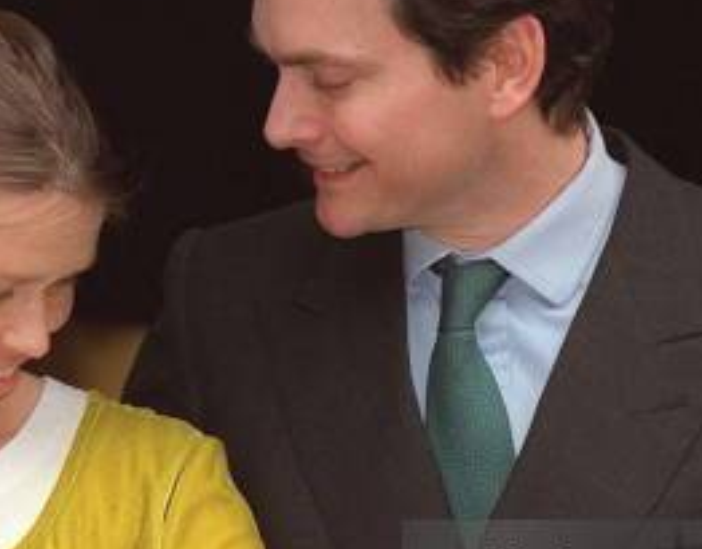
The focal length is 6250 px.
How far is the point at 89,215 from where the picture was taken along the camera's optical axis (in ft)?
19.3

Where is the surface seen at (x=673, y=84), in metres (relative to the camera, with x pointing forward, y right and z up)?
(15.18, 0.78, 0.46)

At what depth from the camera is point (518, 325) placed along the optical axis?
6.43 m

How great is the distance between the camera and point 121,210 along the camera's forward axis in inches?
239

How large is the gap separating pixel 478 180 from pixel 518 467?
0.31 meters

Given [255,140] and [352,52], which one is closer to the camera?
[352,52]

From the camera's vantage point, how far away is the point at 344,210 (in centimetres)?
630

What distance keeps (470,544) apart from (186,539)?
0.44 meters

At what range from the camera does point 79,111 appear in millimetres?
5981

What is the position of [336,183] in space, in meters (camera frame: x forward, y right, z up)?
(6.32, -0.01, 0.09)

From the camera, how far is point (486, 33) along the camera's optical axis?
640 cm

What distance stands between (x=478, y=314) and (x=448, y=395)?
9 cm

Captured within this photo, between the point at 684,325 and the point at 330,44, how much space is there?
459 mm

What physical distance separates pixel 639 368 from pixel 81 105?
2.24 feet

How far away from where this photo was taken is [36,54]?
5993 millimetres

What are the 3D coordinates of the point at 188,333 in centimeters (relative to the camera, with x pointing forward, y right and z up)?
(662, -17, -6)

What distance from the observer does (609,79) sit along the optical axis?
1559cm

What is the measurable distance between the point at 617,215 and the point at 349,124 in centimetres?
33

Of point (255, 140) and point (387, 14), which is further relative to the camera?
point (255, 140)

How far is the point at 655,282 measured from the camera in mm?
6358

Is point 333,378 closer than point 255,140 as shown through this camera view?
Yes
